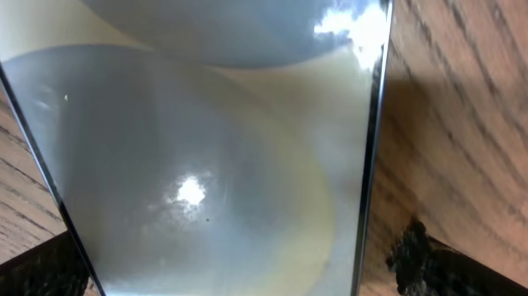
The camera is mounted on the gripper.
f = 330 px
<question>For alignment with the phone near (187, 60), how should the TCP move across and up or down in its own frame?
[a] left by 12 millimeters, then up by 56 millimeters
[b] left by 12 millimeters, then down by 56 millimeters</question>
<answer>a</answer>
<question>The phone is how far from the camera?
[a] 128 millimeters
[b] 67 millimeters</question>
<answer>b</answer>
